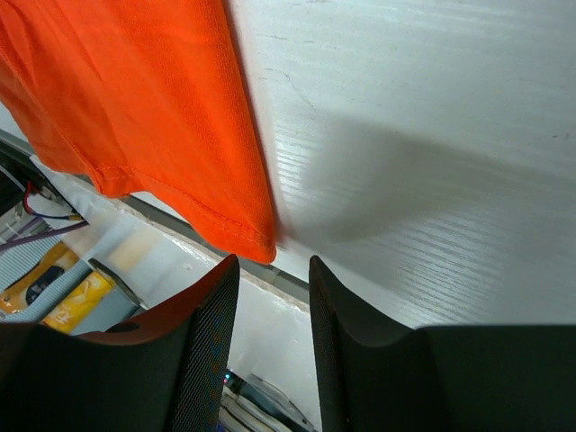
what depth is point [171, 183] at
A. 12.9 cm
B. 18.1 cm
B
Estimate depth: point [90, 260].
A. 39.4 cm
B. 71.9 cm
B
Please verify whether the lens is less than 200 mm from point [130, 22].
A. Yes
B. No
A
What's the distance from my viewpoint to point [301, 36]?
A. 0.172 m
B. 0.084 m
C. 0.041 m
B
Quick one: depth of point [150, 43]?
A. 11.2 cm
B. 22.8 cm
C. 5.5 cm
A
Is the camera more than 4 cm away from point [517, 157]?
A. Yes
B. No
A
